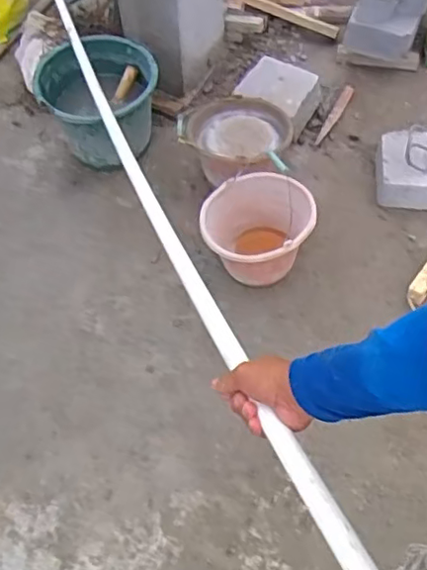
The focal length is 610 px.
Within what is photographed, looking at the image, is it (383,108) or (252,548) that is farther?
(383,108)

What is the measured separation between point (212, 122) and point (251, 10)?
2.156 feet

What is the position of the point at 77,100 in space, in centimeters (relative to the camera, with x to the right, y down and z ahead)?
(-39.7, -53.9, 179.0)

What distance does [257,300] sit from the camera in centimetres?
156.1

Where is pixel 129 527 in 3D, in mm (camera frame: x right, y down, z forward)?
(-177, 516, 1306)

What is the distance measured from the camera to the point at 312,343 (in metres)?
1.505

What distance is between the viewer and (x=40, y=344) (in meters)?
1.544

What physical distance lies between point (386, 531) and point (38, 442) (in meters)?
0.793

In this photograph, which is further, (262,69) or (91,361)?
(262,69)

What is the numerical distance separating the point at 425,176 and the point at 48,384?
111.5 cm

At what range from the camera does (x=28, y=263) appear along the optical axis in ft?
5.444

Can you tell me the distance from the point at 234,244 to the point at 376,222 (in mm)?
398

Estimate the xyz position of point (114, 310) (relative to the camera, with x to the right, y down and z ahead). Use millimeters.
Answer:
(-257, 65, 1588)

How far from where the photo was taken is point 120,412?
143.8 cm

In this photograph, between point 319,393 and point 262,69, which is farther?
point 262,69

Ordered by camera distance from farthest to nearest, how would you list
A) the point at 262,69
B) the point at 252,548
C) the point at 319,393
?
the point at 262,69 > the point at 252,548 > the point at 319,393

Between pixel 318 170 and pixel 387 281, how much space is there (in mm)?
424

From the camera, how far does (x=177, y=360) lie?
1516 mm

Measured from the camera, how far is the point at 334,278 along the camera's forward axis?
1.579 meters

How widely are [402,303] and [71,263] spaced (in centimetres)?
87.9

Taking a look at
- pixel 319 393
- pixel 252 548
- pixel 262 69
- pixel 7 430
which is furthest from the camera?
pixel 262 69

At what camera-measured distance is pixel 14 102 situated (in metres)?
2.040

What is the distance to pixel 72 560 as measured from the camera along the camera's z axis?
1.281 metres
